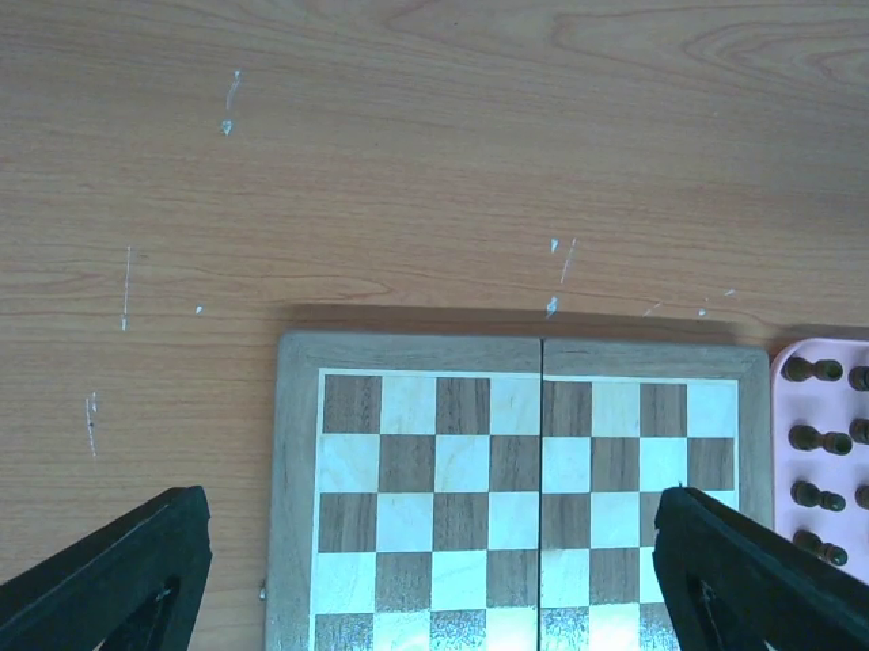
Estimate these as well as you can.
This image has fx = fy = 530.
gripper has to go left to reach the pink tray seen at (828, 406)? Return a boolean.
false
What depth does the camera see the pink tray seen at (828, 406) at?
34.3 centimetres
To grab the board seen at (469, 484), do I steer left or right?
right
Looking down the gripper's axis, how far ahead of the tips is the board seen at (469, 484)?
15.1 centimetres
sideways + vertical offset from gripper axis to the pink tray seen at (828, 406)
25.9 centimetres to the right / 11.9 centimetres down
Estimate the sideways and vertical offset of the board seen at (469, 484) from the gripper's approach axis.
2.0 centimetres to the right / 12.5 centimetres down
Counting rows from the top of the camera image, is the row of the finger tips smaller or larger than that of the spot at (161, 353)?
larger
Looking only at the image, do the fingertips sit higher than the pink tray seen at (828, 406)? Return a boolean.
false
